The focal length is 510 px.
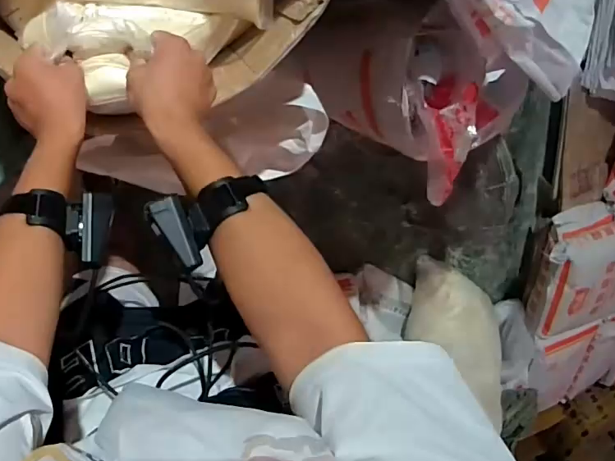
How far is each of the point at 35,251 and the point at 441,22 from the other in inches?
28.31

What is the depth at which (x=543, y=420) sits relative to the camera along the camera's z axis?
2.171 metres

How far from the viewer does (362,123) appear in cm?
95.1

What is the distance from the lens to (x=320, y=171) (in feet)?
4.944

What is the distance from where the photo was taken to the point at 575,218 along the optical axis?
1715mm

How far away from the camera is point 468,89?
0.754 metres

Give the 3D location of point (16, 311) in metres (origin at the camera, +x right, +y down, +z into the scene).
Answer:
(-0.213, 0.067, 0.332)

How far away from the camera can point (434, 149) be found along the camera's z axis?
2.537 ft

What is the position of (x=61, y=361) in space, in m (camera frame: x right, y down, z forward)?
(-0.308, 0.179, 0.587)

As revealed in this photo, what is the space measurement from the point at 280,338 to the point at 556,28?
59.8 cm

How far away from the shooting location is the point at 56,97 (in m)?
0.429

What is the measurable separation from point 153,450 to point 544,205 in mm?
1880

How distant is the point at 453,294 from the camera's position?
5.682ft

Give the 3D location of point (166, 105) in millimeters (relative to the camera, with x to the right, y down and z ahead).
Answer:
(-131, -118, 453)

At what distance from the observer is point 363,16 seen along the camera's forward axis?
1.122m
